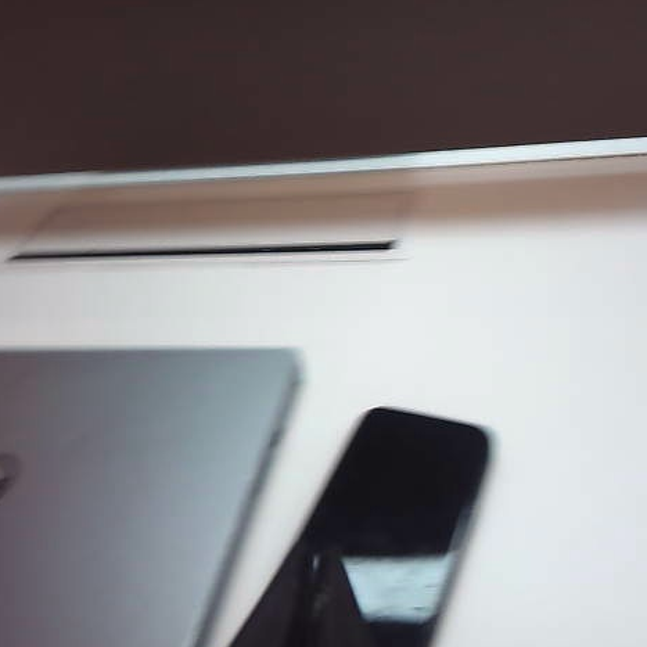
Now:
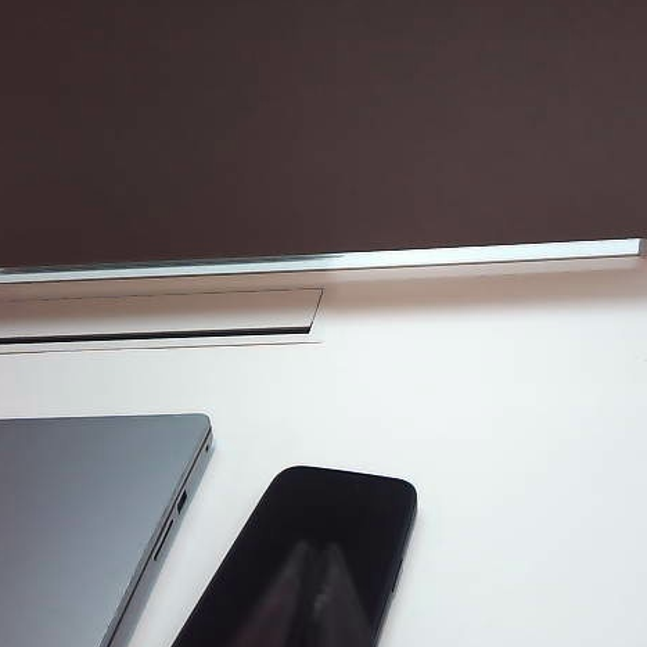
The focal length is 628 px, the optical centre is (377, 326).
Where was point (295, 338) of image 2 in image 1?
[383, 255]
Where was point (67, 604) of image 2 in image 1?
[181, 541]
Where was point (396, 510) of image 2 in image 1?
[473, 463]
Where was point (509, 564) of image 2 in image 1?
[580, 524]
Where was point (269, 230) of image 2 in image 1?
[352, 131]
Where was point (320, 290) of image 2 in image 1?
[406, 195]
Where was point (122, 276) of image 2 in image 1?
[211, 177]
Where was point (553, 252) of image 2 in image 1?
out of view
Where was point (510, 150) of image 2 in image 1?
[622, 33]
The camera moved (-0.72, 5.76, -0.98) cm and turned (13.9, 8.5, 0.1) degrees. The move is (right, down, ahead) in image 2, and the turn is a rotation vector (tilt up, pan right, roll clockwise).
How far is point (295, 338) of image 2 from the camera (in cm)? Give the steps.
Match in image 1: (383, 255)
Lens distortion: small
With the camera's turn undone = (383, 255) rotated by (-13.9, -8.5, -0.1) degrees = (289, 409)
Shift in y = 409 - 338 = 71 px
Pixels from centre = 409 - 326 = 83 px
Depth = (focal length * move down - pixels from centre * move ahead) / shift = (628 * 5.76 - 83 * (-0.98)) / 71 = (3617.28 - (-81.34)) / 71 = 3698.62 / 71 = 52.1 cm
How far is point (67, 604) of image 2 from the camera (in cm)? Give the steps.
Match in image 1: (181, 541)
Lens distortion: small
With the camera's turn undone = (181, 541) rotated by (-13.9, -8.5, -0.1) degrees = (39, 754)
Shift in y = 754 - 604 = 150 px
Pixels from centre = 754 - 326 = 428 px
Depth = (focal length * move down - pixels from centre * move ahead) / shift = (628 * 5.76 - 428 * (-0.98)) / 150 = (3617.28 - (-419.44)) / 150 = 4036.72 / 150 = 26.9 cm
